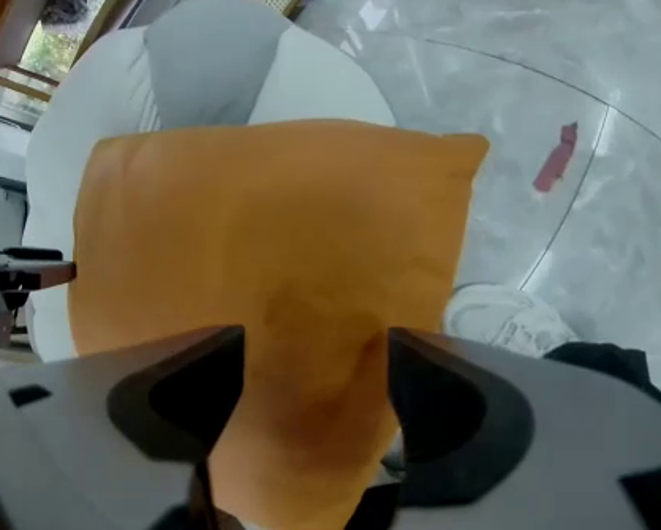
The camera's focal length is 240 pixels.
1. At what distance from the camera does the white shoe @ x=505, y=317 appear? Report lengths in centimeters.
about 25cm
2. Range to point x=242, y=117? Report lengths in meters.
about 0.26m
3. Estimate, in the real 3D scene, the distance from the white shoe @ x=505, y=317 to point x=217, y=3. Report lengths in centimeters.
about 55cm
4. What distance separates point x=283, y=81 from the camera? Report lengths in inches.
about 9in
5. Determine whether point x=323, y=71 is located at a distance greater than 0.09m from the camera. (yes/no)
yes
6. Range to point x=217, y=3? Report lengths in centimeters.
about 19cm
